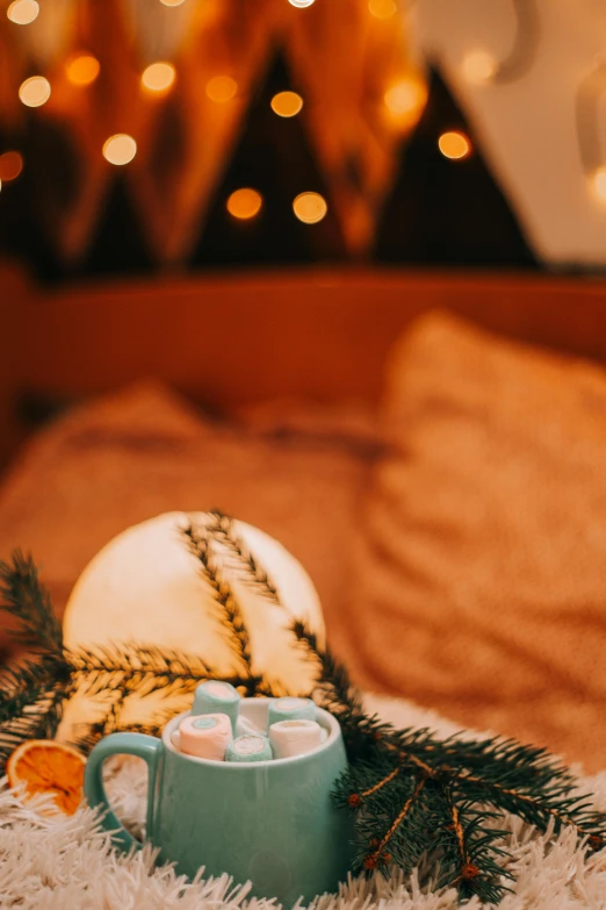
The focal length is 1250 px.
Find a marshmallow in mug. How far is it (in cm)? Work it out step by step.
Location: (206, 736)
Endpoints: (179, 737), (232, 735)
Size in the image = √((232 − 179)² + (737 − 735)²) = 53 px
Physical size ≈ 2.5 cm
Distance = focal length × physical size ÷ size in the image = 1250 × 2.5 ÷ 53 = 59.0 cm
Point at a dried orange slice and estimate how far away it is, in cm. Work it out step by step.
Location: (49, 772)
Endpoints: (13, 752), (81, 789)
Size in the image = √((81 − 13)² + (789 − 752)²) = 77 px
Physical size ≈ 4.0 cm
Distance = focal length × physical size ÷ size in the image = 1250 × 4.0 ÷ 77 = 64.9 cm
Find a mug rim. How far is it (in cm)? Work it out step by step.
Location: (257, 764)
Endpoints: (164, 745), (338, 738)
Size in the image = √((338 − 164)² + (745 − 738)²) = 174 px
Physical size ≈ 8.4 cm
Distance = focal length × physical size ÷ size in the image = 1250 × 8.4 ÷ 174 = 60.3 cm
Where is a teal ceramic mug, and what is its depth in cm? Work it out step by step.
Location: (240, 810)
Endpoints: (87, 771), (352, 840)
Size in the image = √((352 − 87)² + (840 − 771)²) = 274 px
Physical size ≈ 12.6 cm
Distance = focal length × physical size ÷ size in the image = 1250 × 12.6 ÷ 274 = 57.5 cm
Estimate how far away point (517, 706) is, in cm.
89.7
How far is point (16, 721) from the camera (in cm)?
65.0
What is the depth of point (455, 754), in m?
0.642
